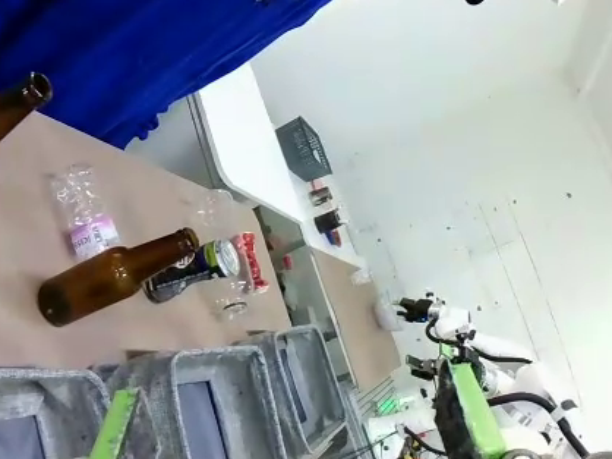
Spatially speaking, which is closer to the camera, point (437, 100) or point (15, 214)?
point (15, 214)

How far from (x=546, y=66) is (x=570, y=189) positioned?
33.23 inches

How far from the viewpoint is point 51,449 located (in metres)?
0.437

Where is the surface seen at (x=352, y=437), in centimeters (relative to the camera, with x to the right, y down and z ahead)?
(18.3, 79.5, 193.0)

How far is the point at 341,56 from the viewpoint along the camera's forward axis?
262.7 cm

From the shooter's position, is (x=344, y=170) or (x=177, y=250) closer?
(x=177, y=250)

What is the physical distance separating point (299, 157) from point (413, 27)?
0.958 meters

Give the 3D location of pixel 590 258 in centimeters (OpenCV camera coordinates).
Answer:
(191.0, 18.1, 321.2)

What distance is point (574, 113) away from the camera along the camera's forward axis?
334.6cm

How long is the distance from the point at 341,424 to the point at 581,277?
2.821 meters

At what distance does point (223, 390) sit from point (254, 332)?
0.277 m

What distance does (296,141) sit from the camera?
2.185 m

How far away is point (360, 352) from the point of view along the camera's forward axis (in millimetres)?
2173

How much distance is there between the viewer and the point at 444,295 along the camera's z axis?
349.7cm

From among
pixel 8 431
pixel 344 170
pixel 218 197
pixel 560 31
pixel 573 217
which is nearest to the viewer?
pixel 8 431

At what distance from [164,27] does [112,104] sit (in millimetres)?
157

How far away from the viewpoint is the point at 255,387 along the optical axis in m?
0.772

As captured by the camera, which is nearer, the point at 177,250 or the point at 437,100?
the point at 177,250

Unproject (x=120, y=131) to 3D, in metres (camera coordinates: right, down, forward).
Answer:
(-0.306, -0.165, 0.838)

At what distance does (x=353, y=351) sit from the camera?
2.043m

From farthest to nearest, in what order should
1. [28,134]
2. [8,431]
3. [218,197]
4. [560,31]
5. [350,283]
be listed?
[560,31]
[350,283]
[218,197]
[28,134]
[8,431]

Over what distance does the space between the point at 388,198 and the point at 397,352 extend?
3.912ft

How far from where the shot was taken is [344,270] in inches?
96.09
